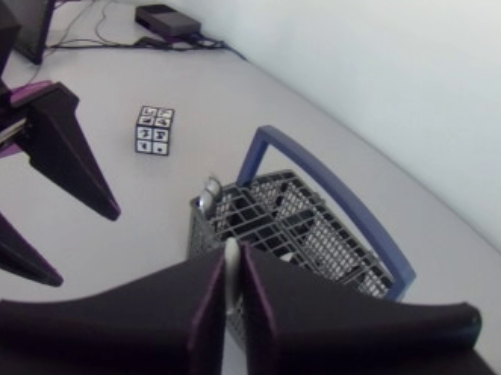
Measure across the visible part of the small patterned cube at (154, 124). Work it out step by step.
True span ≈ 8.0 cm
Edges: (151, 152), (156, 107)
Span in pixels = sqrt((156 - 151)^2 + (152 - 107)^2) = 45 px
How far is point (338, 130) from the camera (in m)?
0.778
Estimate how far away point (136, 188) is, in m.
0.530
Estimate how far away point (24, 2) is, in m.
0.744
